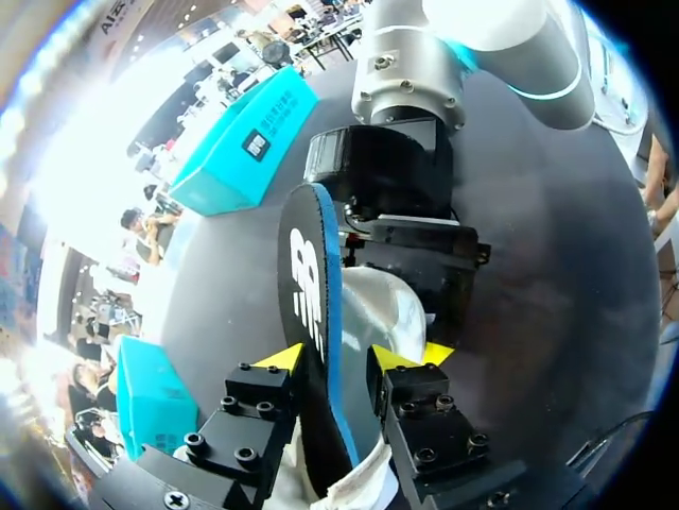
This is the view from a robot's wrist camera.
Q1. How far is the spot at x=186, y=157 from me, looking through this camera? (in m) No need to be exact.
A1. 1.02 meters

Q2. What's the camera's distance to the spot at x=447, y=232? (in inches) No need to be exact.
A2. 5 inches

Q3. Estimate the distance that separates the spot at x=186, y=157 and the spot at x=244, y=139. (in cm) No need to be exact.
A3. 107 centimeters

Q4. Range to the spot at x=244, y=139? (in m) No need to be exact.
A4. 0.35 meters

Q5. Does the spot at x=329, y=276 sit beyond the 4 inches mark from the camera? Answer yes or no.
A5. no

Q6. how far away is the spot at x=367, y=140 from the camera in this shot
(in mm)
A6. 87 millimeters

